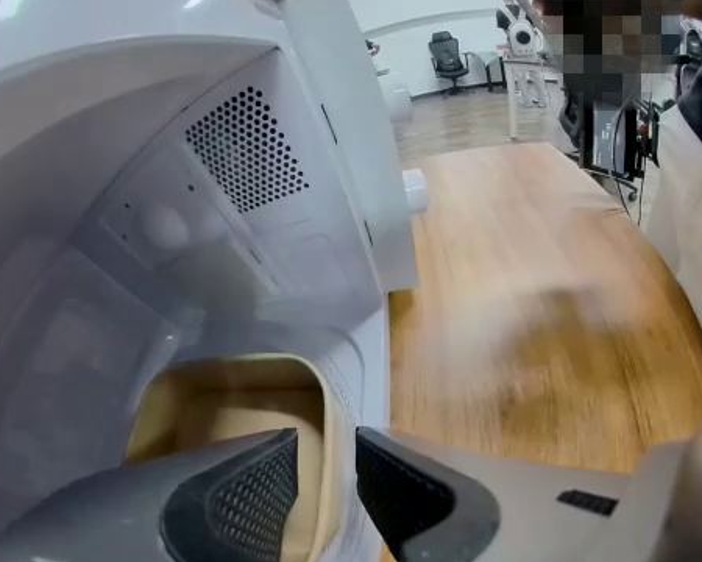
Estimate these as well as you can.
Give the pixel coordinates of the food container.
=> (x=226, y=405)
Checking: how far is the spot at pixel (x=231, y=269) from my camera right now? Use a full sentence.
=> Relative to the camera, the spot at pixel (x=231, y=269) sits at a depth of 17.0 cm.
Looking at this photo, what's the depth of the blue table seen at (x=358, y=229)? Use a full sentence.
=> The camera can't see the blue table from here.
